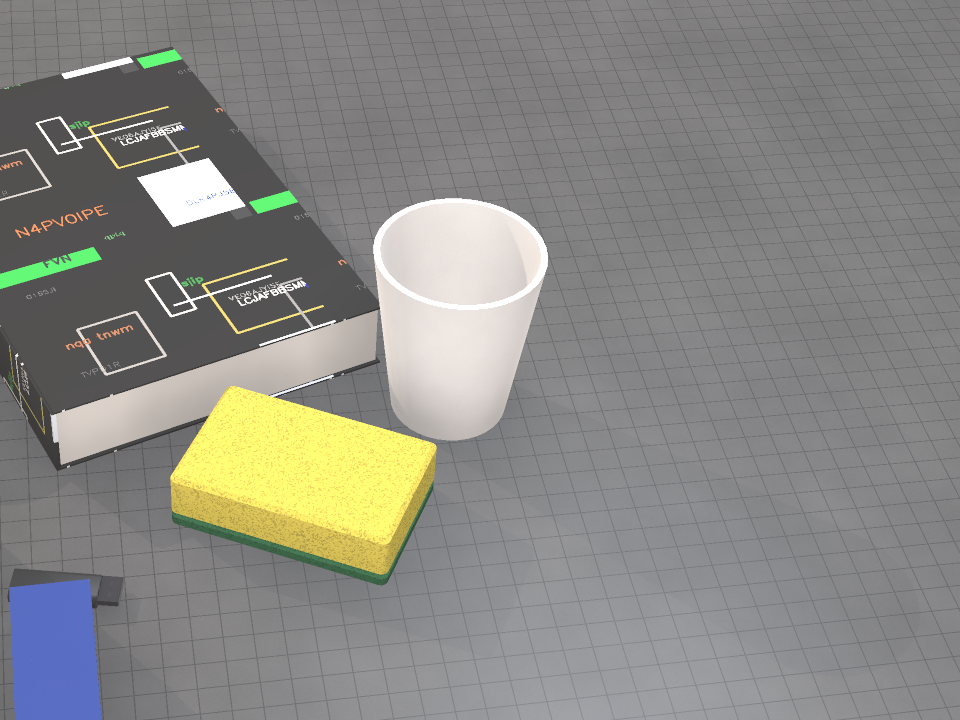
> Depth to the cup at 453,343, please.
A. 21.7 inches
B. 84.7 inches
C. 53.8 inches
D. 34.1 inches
D
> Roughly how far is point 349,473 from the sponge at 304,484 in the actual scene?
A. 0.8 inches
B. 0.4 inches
A
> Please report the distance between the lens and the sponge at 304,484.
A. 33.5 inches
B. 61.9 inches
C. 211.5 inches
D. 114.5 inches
A
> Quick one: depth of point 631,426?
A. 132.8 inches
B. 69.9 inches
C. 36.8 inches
C
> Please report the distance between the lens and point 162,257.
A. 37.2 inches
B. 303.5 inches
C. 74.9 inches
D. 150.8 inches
A
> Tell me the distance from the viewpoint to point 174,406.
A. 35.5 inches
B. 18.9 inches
A
